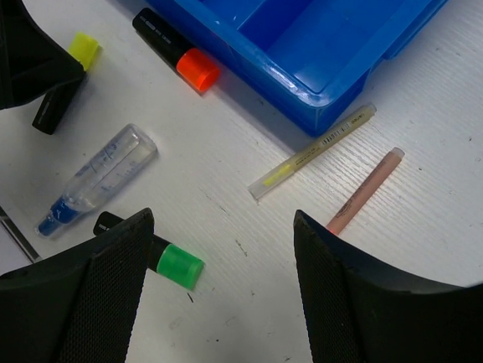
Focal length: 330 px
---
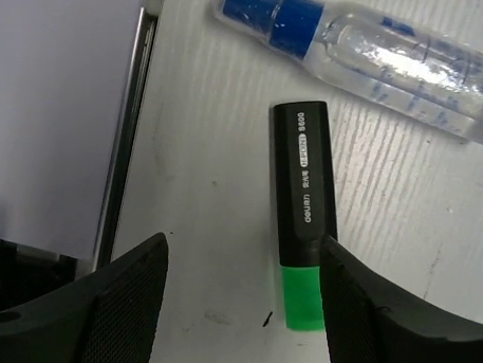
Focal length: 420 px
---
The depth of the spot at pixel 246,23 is 16.9 centimetres.
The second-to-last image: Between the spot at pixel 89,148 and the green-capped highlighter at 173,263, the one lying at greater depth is the spot at pixel 89,148.
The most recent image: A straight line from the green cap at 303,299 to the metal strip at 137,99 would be 11.9 centimetres long.
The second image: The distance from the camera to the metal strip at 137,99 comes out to 19.4 centimetres.
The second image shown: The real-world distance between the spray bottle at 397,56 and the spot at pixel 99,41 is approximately 12.8 centimetres.
